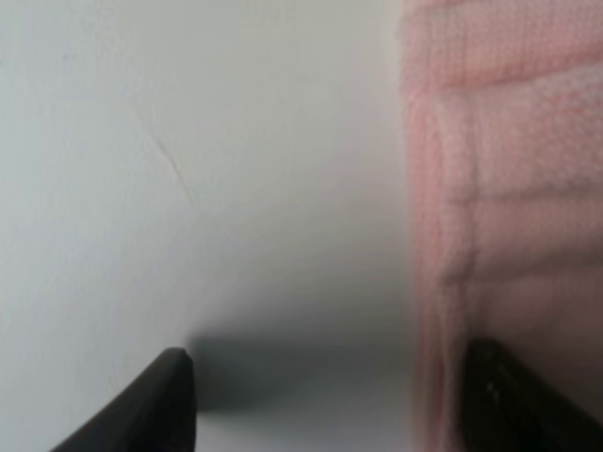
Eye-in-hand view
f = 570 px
**Question:** depth from camera for the surface at (445, 230)
(in m)
**Answer:** Roughly 0.105 m

**Question:** Estimate depth: the surface at (121, 38). (in m)
**Answer:** Roughly 0.096 m

**Question:** How much is the distance from the pink towel at (508, 187) to the surface at (141, 291)? (in m)
**Answer:** Roughly 0.070 m

**Question:** How much is the distance from the surface at (445, 230) to the surface at (121, 38)? (in m)
**Answer:** Roughly 0.065 m

**Question:** How far from the camera would you say the pink towel at (508, 187) is? (in m)
**Answer:** Roughly 0.101 m

